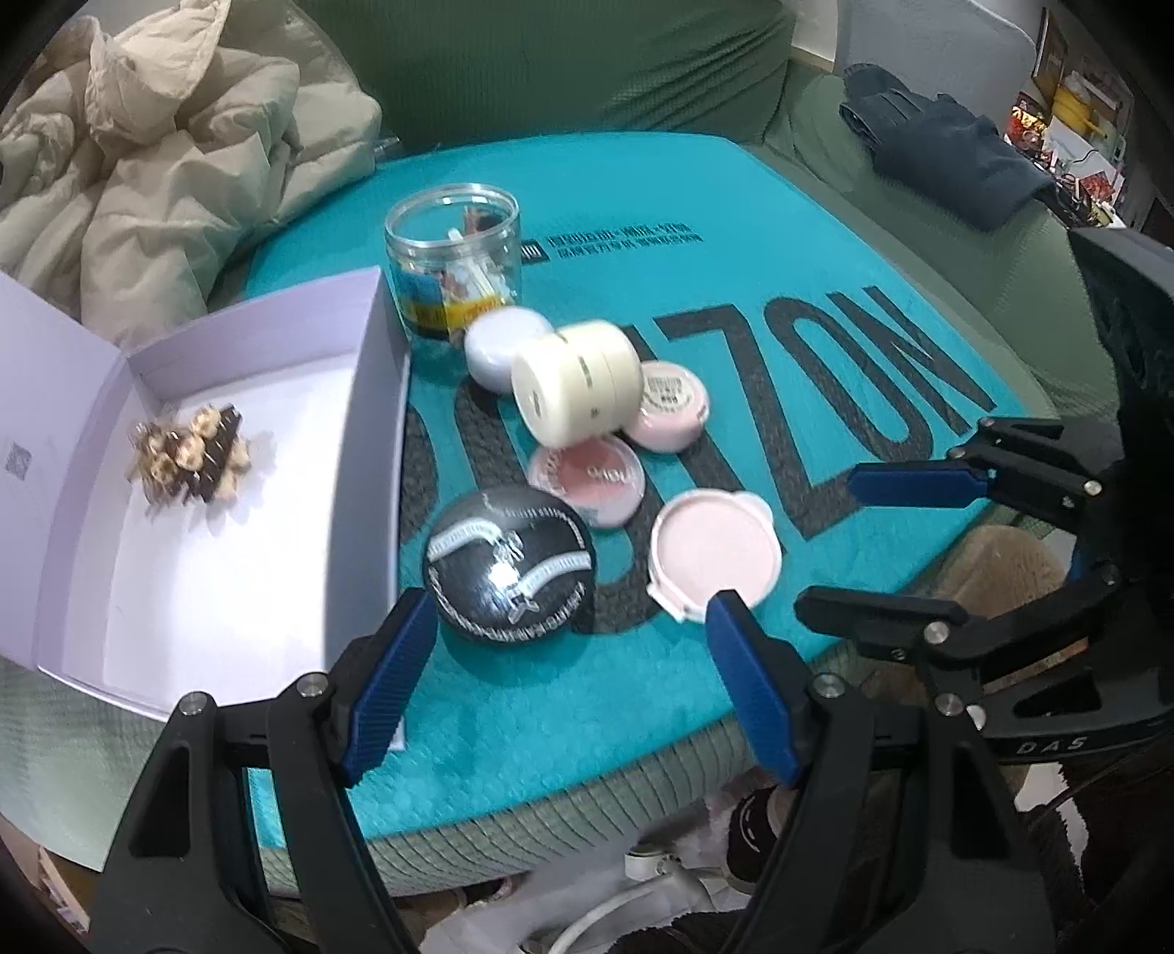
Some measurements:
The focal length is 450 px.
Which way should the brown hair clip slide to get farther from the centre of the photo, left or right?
left
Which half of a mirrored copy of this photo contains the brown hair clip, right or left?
right
